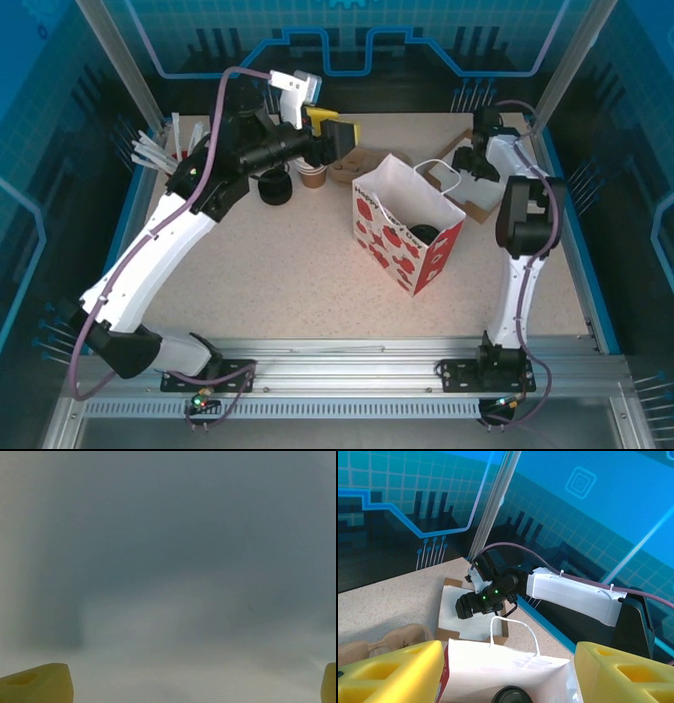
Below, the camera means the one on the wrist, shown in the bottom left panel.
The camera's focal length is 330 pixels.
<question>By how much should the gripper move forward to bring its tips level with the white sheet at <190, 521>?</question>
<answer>32 mm</answer>
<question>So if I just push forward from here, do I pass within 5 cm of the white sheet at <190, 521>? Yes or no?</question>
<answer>yes</answer>
